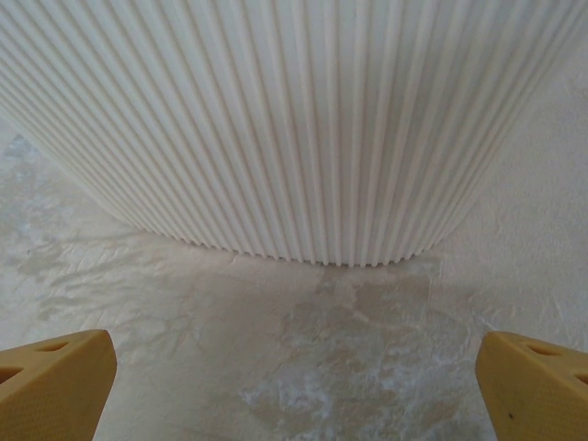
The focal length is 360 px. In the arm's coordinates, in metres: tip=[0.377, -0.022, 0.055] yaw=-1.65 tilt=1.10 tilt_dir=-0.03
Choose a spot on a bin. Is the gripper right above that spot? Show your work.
Bin: pixel (275, 128)
Going straight down, the gripper lands at: (305, 383)
Error right in the image ≈ -0.001 m
Error up in the image ≈ 0.043 m
Image right, in the arm's axes = (cos(yaw), sin(yaw)) = (cos(-1.65), sin(-1.65)) = (-0.079, -0.997)
Image up, in the arm's axes = (-sin(yaw), cos(yaw)) = (0.997, -0.079)
Move = error right × image right + error up × image up = -0.001 × (-0.079, -0.997) + 0.043 × (0.997, -0.079) = (0.043, -0.002) m
Goal = tip + move = (0.377, -0.022) + (0.043, -0.002) = (0.420, -0.024) m
Length of the move = √(0.043² + (-0.002)²) = 0.043 m
Lined up (within 0.02 m)? 0.043 ≥ 0.02, so no
